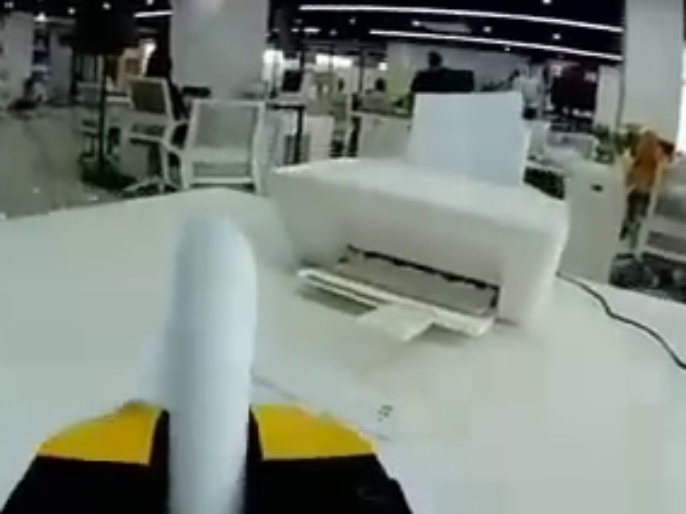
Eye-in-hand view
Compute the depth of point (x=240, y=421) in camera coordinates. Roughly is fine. approximately 4 inches
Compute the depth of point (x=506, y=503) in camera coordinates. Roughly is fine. approximately 14 inches
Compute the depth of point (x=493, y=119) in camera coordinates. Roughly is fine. approximately 35 inches
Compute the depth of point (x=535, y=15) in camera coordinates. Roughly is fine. approximately 210 inches
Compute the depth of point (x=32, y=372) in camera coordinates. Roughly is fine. approximately 15 inches
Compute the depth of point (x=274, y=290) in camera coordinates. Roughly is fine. approximately 27 inches
